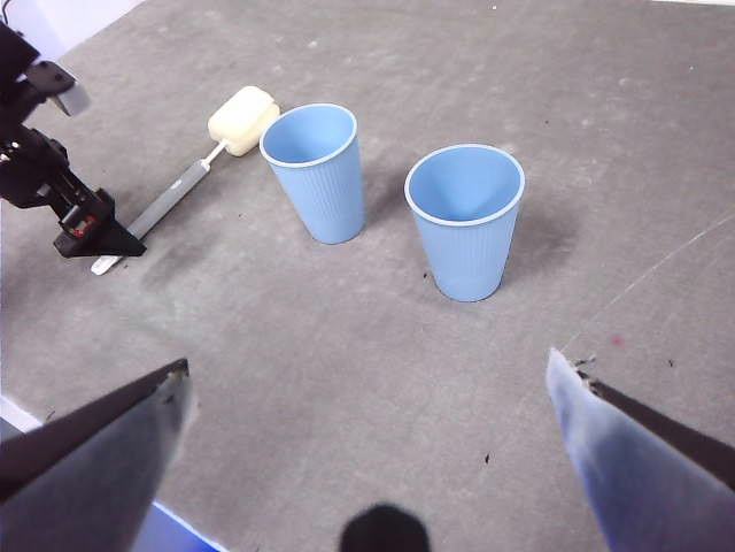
TCP to the blue ribbed cup at [465, 189] along tool axis = 28.8 cm
required lateral move for the blue ribbed cup at [465, 189] = Right
